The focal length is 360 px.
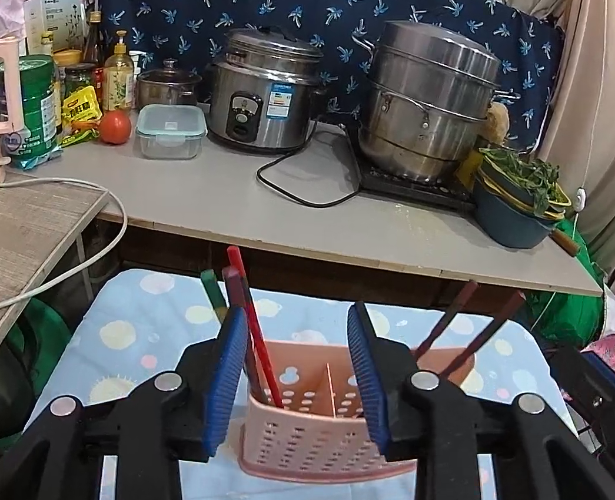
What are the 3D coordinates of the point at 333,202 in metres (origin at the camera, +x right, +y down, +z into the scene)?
(0.049, -0.088, 0.673)

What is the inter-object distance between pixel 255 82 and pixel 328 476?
2.263ft

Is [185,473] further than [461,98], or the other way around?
[461,98]

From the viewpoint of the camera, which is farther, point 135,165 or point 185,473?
point 135,165

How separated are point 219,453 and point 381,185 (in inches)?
23.29

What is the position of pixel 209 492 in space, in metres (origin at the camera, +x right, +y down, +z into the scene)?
(-0.087, 0.227, 0.272)

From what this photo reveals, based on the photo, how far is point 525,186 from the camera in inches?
24.01

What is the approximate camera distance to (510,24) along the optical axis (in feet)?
2.650

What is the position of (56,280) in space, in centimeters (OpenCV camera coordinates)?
(-28.1, 4.1, 33.7)

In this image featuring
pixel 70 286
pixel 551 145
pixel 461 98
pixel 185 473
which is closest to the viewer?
pixel 185 473

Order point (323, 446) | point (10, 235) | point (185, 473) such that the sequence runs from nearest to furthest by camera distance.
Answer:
point (323, 446), point (185, 473), point (10, 235)

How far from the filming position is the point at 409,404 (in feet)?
0.251

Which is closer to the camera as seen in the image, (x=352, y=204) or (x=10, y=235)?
(x=10, y=235)

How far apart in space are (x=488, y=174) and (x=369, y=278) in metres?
0.340

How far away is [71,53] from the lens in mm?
690

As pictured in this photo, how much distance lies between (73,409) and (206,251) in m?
0.601

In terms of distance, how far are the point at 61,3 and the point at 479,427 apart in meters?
1.131

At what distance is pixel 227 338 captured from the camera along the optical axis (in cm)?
10.1

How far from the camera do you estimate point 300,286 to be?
698 millimetres

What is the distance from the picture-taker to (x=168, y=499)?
0.048 m

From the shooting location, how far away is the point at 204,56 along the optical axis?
92.3cm

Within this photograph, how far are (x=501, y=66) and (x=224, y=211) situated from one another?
917 millimetres

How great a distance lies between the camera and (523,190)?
24.10 inches
